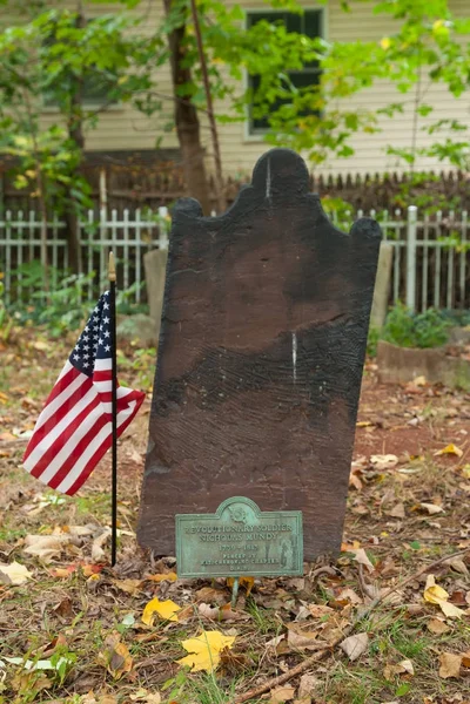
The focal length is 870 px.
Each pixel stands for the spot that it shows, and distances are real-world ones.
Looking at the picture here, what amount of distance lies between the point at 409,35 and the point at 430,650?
7511 mm

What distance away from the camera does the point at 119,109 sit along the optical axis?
1511 cm

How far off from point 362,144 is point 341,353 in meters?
11.9

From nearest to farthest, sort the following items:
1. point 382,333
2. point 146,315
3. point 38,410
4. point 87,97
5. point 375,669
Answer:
point 375,669 → point 38,410 → point 382,333 → point 146,315 → point 87,97

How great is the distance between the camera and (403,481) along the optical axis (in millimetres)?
4746

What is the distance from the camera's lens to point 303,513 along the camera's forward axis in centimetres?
364

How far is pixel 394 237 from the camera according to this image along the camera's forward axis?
1166 cm

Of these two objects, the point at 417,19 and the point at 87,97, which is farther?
the point at 87,97

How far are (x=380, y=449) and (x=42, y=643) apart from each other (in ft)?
9.68

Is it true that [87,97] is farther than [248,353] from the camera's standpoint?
Yes

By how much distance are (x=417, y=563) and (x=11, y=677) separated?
69.7 inches

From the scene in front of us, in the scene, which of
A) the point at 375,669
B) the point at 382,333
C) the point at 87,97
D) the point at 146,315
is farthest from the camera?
the point at 87,97

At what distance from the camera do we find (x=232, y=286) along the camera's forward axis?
353cm

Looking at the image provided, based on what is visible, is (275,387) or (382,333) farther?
(382,333)

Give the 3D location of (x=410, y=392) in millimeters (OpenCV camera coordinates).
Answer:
(1450, 335, 7191)

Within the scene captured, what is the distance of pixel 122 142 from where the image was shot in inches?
600

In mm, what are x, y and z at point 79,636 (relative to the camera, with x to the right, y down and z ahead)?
(-544, 995, 3041)

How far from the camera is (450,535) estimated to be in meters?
4.07

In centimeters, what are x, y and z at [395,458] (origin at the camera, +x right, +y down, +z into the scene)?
(96, 64, 521)

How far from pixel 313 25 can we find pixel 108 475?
11609 millimetres

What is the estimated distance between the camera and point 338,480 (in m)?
3.62

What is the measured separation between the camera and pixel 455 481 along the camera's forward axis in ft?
15.6

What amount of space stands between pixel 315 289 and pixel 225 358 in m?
0.46
